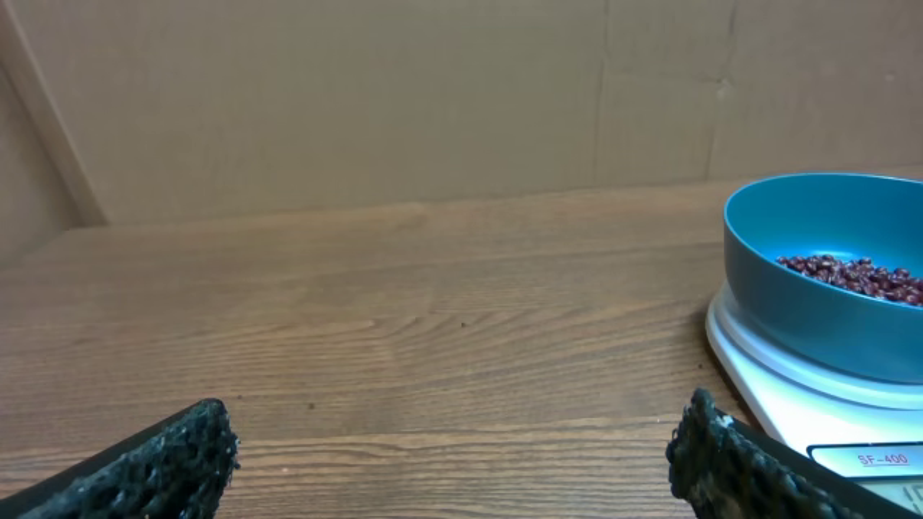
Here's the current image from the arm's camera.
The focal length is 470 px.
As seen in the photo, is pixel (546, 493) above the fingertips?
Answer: no
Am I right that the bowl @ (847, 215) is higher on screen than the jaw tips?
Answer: yes
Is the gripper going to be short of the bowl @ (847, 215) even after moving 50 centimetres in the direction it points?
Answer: no
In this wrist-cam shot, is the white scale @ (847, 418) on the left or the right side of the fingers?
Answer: right
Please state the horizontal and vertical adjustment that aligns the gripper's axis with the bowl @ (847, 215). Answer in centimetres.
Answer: right by 28.0 centimetres and down by 4.7 centimetres
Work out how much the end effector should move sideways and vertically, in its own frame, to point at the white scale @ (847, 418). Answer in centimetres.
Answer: right by 21.0 centimetres and down by 11.7 centimetres
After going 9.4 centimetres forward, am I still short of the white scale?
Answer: yes
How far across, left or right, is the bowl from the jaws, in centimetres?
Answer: right by 28.0 centimetres
